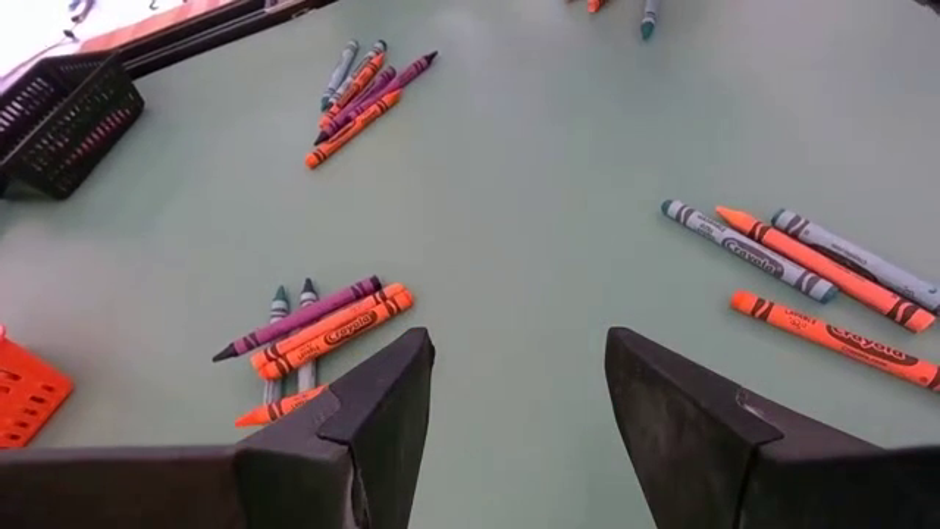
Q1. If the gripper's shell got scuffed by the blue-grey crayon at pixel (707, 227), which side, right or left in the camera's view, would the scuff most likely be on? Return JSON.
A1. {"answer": "right"}

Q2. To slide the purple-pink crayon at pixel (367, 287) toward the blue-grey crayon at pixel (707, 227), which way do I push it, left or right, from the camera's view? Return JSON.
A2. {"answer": "right"}

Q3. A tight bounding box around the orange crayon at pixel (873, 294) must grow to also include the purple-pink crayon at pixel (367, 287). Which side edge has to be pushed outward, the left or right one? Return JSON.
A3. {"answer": "left"}

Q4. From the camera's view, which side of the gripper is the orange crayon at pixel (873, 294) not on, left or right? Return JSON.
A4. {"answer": "left"}

